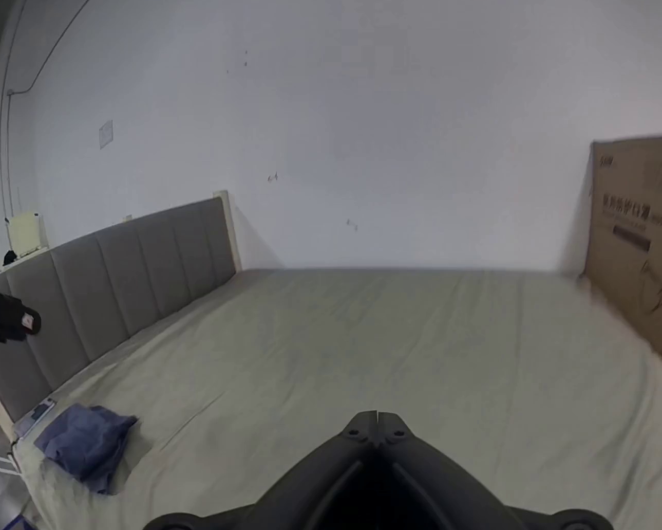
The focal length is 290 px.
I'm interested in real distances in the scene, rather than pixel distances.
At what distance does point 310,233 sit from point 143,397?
88.5cm

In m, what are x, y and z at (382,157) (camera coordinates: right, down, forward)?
(0.182, -0.400, 1.030)

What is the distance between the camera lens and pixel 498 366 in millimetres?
469

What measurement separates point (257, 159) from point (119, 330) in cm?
86.2

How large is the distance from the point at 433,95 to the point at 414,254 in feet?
1.976

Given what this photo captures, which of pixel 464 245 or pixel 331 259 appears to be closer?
pixel 464 245

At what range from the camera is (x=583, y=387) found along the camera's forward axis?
1.150 feet

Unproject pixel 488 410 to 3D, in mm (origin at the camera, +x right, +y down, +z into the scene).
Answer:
(244, 229, 374)

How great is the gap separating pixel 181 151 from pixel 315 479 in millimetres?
1647

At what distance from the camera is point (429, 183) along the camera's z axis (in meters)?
0.994

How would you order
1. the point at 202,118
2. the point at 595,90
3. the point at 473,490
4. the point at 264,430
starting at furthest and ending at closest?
the point at 202,118 > the point at 595,90 > the point at 264,430 > the point at 473,490

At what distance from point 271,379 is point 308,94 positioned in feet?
3.393

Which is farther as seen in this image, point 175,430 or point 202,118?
point 202,118

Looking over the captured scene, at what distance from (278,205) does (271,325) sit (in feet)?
2.072

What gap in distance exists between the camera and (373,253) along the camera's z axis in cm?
115.3

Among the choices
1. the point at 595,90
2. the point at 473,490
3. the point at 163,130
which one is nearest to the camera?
the point at 473,490

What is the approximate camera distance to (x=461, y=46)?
783 mm

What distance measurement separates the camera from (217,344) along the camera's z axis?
70.9 cm

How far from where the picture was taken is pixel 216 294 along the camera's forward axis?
108.3 cm

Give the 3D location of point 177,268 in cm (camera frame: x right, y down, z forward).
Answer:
(-58.9, 0.3, 103.5)

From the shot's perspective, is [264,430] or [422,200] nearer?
[264,430]

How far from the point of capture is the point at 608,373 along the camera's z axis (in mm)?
355

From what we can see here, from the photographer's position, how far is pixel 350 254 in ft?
3.911
